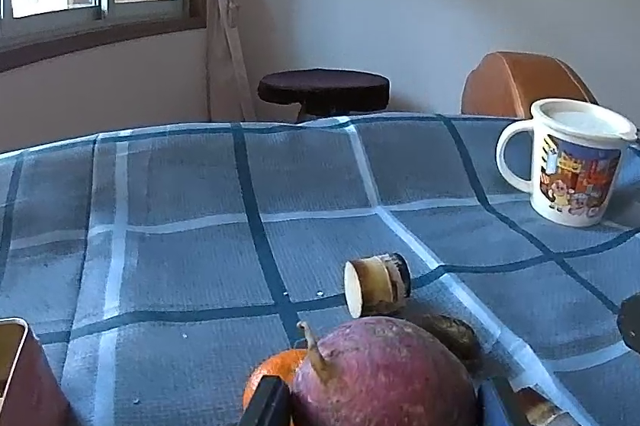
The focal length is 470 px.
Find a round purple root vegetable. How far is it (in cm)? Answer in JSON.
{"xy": [381, 398], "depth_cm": 10.2}
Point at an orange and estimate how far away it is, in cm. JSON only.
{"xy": [280, 364], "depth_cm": 18.1}
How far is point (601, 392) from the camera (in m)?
0.221
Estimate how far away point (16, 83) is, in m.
0.998
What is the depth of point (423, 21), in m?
2.220
